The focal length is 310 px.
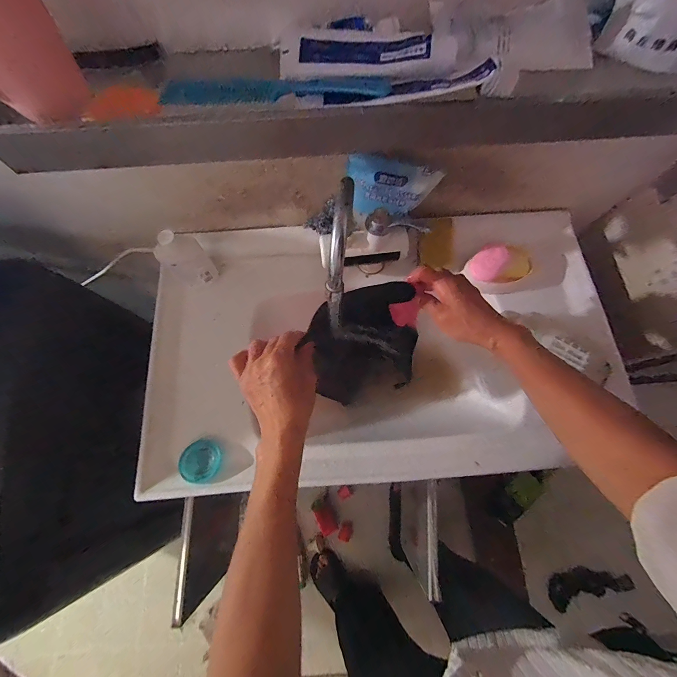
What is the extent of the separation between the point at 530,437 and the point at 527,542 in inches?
34.31

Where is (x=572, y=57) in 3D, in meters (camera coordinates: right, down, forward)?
(0.233, -0.280, 0.307)

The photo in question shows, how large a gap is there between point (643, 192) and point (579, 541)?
1.046 meters

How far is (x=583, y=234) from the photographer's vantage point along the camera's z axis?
2.121ft

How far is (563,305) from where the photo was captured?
565mm

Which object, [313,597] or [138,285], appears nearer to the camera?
[138,285]

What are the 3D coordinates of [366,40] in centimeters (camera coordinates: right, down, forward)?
(2.6, -27.4, 28.4)

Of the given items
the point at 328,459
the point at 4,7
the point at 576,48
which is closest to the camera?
the point at 4,7

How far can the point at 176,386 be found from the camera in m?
0.553

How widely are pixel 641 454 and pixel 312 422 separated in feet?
1.709

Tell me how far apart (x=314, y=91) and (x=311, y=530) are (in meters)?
1.256

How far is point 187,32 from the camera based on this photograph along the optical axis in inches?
12.10

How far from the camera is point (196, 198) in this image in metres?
0.502

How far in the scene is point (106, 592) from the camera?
42.09 inches

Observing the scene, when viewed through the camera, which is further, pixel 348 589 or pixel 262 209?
pixel 348 589

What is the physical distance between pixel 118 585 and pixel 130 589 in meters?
0.048

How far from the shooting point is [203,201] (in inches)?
20.08

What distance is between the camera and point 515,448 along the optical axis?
19.12 inches

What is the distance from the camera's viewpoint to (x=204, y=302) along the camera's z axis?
595 mm

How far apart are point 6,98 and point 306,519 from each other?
1242mm

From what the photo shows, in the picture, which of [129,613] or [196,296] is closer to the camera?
[196,296]

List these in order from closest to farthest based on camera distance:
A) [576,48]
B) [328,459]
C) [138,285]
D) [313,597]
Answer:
[576,48] → [328,459] → [138,285] → [313,597]

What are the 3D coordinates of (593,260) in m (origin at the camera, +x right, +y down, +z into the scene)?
(0.530, -0.163, 0.642)
